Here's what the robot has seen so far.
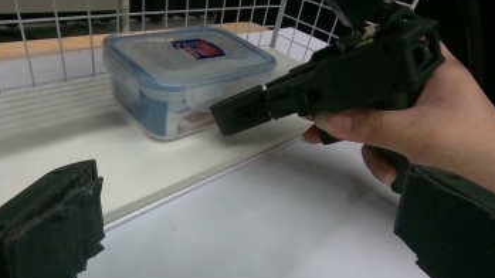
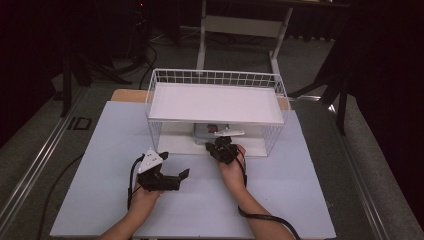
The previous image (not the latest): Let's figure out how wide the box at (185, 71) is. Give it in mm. 129
